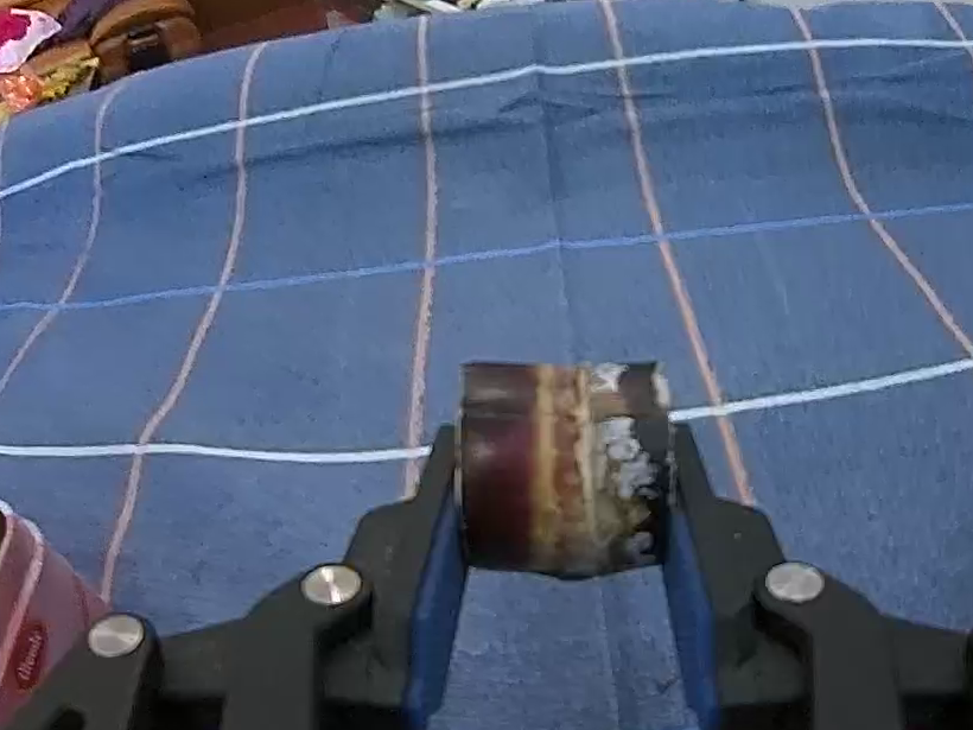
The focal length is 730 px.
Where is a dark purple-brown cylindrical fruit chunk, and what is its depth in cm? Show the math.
Location: (566, 456)
Edge pixels: (458, 470), (672, 470)
Size in the image = 672 - 458 = 214 px
Real size ≈ 2.9 cm
Depth = focal length × real size / size in the image = 730 × 2.9 / 214 = 9.9 cm
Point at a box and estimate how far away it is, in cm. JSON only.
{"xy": [32, 601], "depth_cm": 11.8}
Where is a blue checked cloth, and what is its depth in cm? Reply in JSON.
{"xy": [889, 241], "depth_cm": 26.2}
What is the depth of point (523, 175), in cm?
29.7
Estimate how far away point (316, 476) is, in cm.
19.0
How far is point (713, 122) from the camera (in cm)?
30.4
